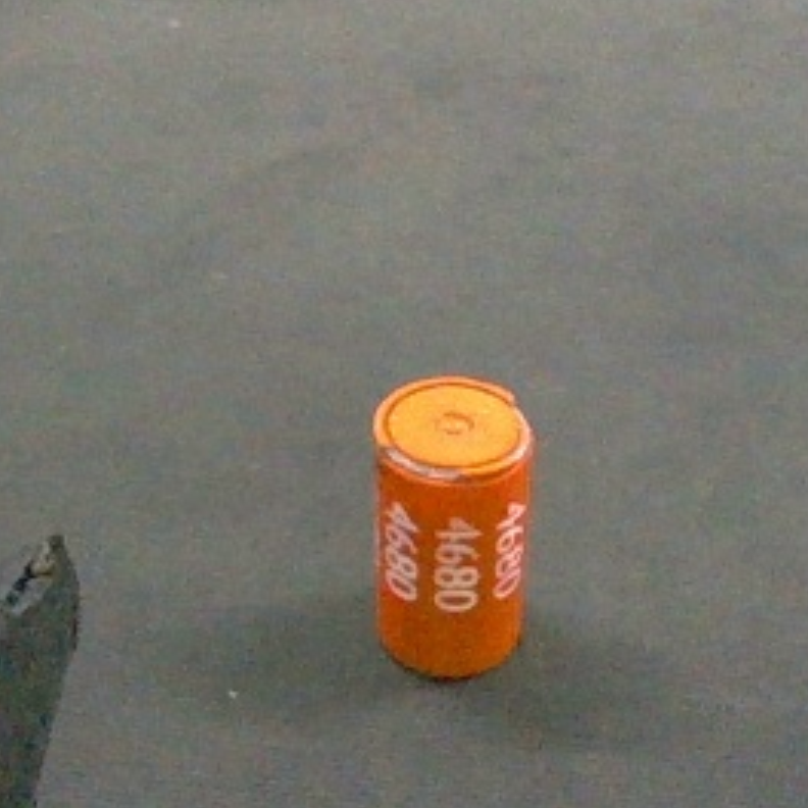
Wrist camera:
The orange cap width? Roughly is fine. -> About 43 mm.
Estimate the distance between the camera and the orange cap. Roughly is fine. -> About 336 mm.
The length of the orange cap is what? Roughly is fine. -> About 90 mm.
